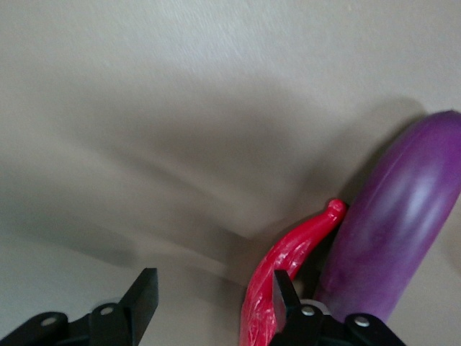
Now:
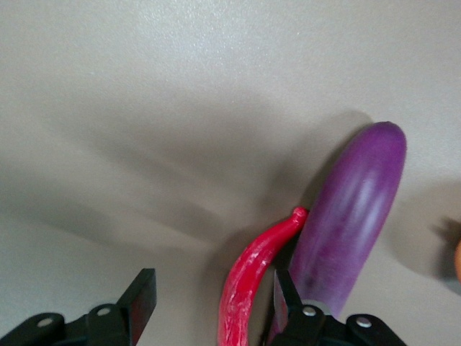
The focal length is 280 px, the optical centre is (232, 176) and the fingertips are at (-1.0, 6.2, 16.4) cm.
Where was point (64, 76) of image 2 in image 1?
[75, 67]
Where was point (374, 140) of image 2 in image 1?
[435, 130]
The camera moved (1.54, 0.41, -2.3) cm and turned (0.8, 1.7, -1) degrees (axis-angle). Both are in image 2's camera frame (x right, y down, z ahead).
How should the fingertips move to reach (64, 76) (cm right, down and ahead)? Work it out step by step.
Match in image 1: (75, 67)
Lens distortion: small
With the camera's turn undone = (75, 67) rotated by (-0.8, -1.7, 1) degrees = (67, 67)
Disparity in y = 67 − 76 = -9 px, too small to triangulate
Estimated depth ≈ 15.5 cm
Right of the camera = (x − centre x) × depth / focal length = (64 − 232) × 15.5 / 280 = -9.3 cm
Down from the camera = (y − centre y) × depth / focal length = (76 − 176) × 15.5 / 280 = -5.5 cm
From the fingertips = (right, down, depth) − fingertips = (-9.3, -5.5, 15.5) − (-1.0, 6.2, 16.4) = (-8.3, -11.7, -0.9) cm
Between the fingers? no
